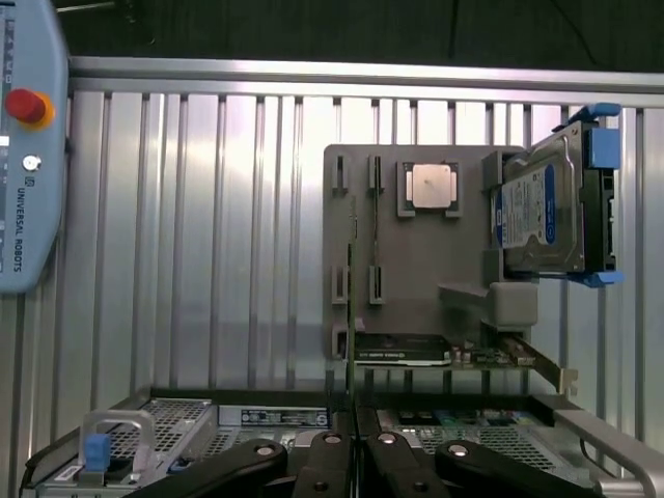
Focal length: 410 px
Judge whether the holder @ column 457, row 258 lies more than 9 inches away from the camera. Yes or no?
Yes
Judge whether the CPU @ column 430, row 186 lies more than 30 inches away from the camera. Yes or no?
No
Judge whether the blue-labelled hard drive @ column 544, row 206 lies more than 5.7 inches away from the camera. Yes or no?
Yes
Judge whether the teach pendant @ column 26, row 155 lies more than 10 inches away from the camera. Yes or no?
Yes
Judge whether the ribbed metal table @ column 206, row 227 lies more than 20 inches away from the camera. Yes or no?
No
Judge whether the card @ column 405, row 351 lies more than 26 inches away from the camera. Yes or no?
No
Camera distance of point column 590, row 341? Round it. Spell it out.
Sixteen inches
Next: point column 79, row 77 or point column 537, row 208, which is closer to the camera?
Point column 537, row 208
